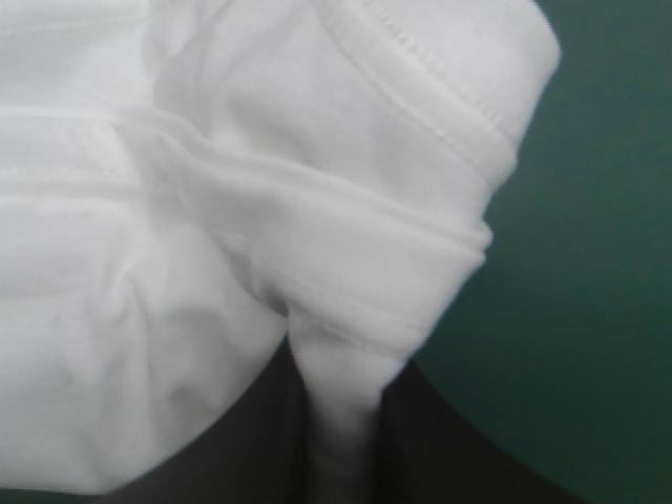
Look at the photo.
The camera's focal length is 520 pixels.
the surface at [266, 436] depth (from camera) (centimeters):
8
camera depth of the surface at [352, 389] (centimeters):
10
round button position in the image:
Can't see any round button.
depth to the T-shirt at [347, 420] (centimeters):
10
